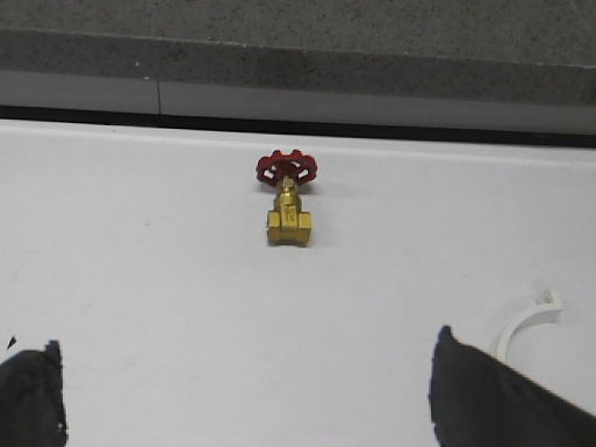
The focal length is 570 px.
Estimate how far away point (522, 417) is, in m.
0.082
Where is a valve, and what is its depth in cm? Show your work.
Pixel: (282, 171)
Endpoints: (286, 154), (286, 243)
Span in the image = 243 − 154 = 89 px
True span ≈ 7.1 cm
Depth = focal length × true span / span in the image = 570 × 7.1 / 89 = 45.5 cm
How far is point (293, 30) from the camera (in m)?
0.471
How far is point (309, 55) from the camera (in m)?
0.464
